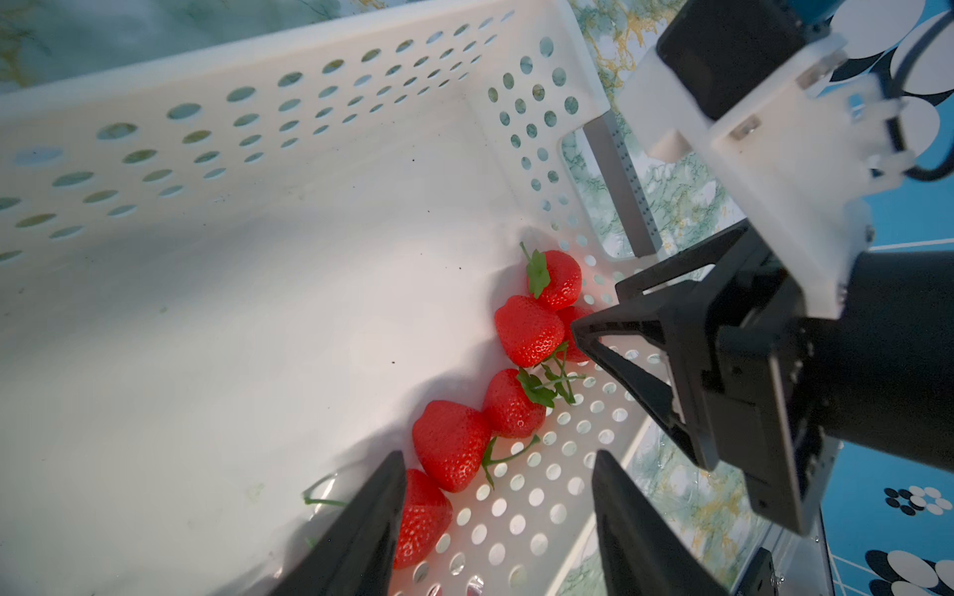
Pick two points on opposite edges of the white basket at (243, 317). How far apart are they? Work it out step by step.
Real size ≈ 18.0 cm
Edges: (242, 42), (343, 494)
Size in the image = sqrt((343 - 242)^2 + (494 - 42)^2) = 463 px
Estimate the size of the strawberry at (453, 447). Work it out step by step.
Real size ≈ 4.0 cm
Edges: (412, 433), (482, 457)
Size in the image = sqrt((482 - 412)^2 + (457 - 433)^2) = 74 px
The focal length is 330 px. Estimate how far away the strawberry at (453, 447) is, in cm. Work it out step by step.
Depth = focal length * real size / size in the image = 330 * 4.0 / 74 = 17.8 cm
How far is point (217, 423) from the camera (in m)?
0.14
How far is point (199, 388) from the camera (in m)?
0.14
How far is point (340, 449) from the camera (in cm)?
17.1
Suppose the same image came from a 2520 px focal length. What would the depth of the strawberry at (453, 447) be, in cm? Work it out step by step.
Depth = focal length * real size / size in the image = 2520 * 4.0 / 74 = 136.2 cm
